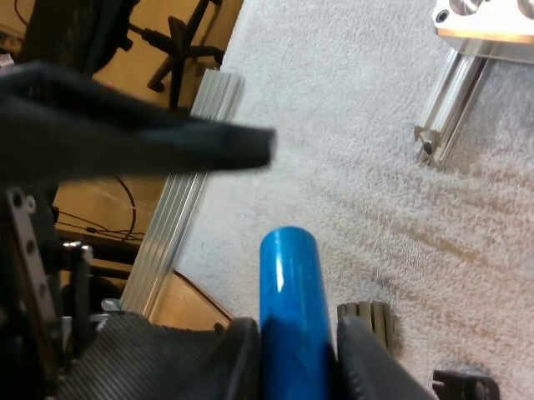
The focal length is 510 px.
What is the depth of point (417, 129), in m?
0.39
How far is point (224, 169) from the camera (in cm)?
12.7
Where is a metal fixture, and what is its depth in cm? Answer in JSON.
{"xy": [219, 89], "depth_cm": 66.2}
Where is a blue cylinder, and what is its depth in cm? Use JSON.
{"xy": [297, 354], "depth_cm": 10.9}
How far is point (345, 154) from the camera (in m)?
0.47
